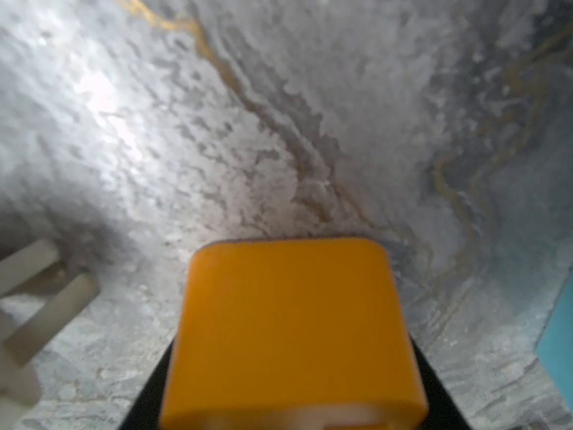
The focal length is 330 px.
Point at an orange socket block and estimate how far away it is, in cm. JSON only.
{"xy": [249, 403], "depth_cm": 5.4}
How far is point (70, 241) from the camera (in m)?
0.072
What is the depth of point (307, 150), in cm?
6.3
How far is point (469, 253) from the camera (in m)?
0.090
